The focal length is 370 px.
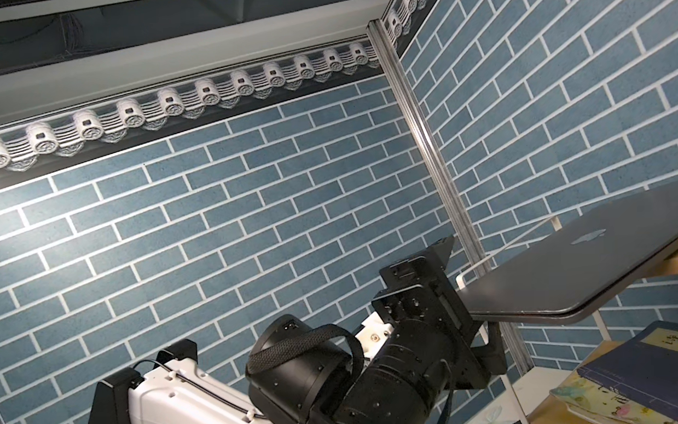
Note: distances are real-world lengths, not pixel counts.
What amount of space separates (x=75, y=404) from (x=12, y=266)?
25.2 cm

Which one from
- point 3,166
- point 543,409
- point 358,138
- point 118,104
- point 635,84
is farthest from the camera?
point 358,138

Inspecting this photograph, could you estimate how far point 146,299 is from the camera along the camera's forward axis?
723mm

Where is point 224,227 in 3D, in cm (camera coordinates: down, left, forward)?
(3.6, 23.8, 79.7)

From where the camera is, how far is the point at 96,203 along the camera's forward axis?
74.4 centimetres

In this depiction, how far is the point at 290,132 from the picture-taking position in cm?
90.1

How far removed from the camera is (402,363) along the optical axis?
0.783 ft

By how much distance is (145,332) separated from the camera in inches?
27.92

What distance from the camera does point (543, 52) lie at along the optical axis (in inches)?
26.91

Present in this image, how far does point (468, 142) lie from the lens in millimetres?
909

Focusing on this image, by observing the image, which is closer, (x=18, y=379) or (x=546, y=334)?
(x=18, y=379)

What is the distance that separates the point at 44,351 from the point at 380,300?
2.219 feet

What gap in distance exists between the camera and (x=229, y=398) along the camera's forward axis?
31.2cm

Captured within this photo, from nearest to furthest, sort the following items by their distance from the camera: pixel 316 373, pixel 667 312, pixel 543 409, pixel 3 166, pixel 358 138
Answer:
1. pixel 316 373
2. pixel 543 409
3. pixel 667 312
4. pixel 3 166
5. pixel 358 138

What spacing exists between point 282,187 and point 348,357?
635 mm

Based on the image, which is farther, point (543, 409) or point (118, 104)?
point (118, 104)

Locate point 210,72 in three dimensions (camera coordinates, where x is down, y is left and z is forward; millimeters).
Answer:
(-284, 282, 891)

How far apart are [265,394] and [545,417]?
1.223 ft

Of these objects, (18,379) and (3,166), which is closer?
(18,379)

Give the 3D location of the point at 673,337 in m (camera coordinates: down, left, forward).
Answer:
(0.147, -0.423, 0.425)

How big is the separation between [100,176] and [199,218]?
0.627 feet

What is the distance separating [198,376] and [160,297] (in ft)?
1.48

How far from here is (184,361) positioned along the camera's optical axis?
1.122ft
